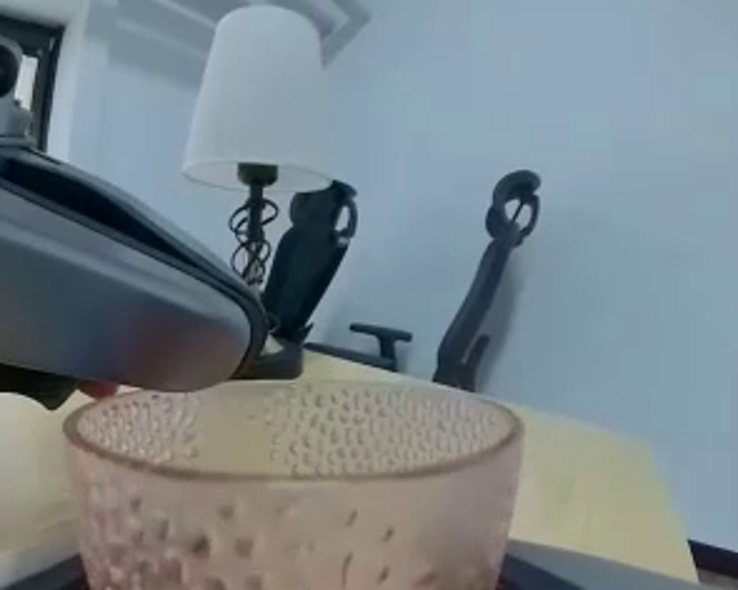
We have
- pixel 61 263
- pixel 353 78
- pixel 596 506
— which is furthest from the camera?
pixel 353 78

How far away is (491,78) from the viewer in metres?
1.332

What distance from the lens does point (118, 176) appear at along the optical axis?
116.4cm

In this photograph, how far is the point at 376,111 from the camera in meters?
1.545

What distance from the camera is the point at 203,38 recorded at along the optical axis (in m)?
1.397

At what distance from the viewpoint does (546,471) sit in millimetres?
255

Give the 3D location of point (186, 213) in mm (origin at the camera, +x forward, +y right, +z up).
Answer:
(1429, -729, 351)

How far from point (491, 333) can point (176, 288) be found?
4.462 ft

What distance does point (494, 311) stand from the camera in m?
1.340

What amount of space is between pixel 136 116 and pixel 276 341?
130.3 cm

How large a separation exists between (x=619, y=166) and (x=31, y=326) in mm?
1469

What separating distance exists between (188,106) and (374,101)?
75.8cm

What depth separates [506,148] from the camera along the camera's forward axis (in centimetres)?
131.8

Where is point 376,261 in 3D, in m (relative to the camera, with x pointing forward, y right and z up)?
(1.548, 0.031, 0.136)

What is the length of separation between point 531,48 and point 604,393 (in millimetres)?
1204

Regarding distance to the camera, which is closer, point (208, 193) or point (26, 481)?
point (26, 481)

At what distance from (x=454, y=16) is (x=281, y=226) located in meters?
1.147

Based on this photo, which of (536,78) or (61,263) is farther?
(536,78)

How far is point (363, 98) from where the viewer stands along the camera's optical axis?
1569 millimetres

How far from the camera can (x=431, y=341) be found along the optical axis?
4.717ft

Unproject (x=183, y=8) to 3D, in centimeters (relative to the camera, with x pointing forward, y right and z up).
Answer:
(128.4, -69.4, 121.5)

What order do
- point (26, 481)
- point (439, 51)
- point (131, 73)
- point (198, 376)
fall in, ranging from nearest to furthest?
1. point (198, 376)
2. point (26, 481)
3. point (131, 73)
4. point (439, 51)

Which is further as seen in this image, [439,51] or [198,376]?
[439,51]
